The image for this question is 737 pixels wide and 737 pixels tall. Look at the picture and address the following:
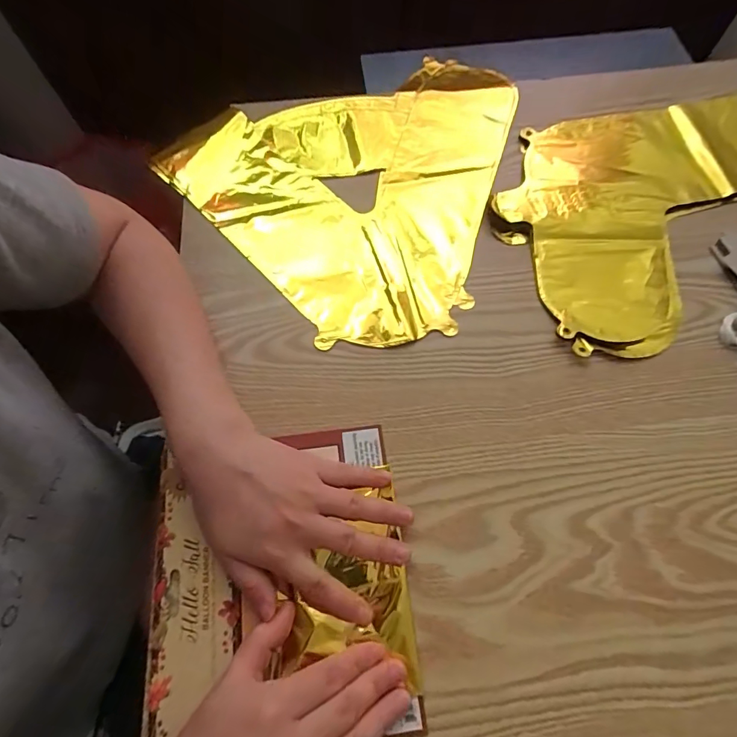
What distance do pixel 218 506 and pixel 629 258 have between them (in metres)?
0.399

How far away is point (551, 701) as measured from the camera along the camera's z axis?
0.866 ft

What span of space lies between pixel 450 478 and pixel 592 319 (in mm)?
182

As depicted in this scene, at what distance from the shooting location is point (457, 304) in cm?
37.4

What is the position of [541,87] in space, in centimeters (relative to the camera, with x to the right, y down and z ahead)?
(19.7, -32.0, 49.1)

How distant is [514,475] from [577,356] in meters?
0.114

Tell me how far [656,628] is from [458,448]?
0.166 meters

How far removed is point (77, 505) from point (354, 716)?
0.214 metres

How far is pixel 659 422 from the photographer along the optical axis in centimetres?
33.4

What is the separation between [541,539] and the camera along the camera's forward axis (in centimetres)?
30.1

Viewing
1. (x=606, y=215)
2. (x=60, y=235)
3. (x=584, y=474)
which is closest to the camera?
(x=60, y=235)

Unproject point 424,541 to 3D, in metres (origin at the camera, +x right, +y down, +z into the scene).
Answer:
(0.039, 0.120, 0.300)

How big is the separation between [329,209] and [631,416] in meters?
0.321

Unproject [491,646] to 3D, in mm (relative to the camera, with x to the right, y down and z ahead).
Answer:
(78, 177, 275)

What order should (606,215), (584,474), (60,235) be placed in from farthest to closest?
(606,215) > (584,474) > (60,235)

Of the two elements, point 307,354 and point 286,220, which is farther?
point 286,220

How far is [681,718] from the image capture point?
10.30 inches

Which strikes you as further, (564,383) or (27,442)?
(564,383)

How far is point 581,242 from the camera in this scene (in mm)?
399

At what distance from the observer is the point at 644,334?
0.359 m

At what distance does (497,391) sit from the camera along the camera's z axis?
1.132 ft

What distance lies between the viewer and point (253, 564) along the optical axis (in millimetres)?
272
